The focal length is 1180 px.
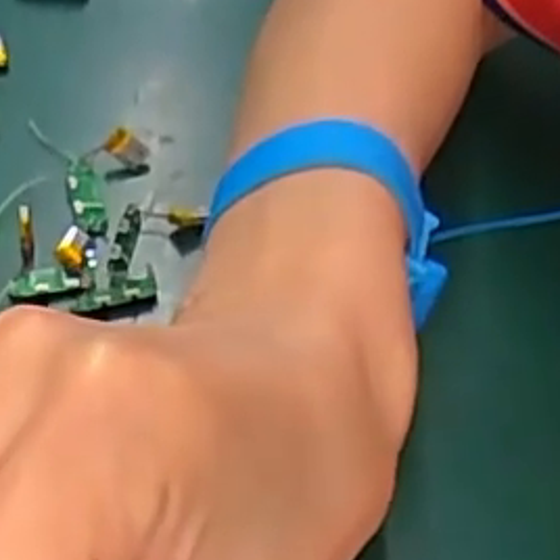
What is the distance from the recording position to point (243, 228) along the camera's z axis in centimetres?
26.8

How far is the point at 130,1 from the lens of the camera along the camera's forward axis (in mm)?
451

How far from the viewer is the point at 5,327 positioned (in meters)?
0.178

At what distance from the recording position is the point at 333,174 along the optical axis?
268mm

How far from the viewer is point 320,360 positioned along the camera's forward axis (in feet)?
0.688

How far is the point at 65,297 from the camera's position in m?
0.384

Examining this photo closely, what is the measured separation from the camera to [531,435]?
0.386m

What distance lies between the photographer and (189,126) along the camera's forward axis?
1.381 ft

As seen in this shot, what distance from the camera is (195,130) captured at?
0.420 m
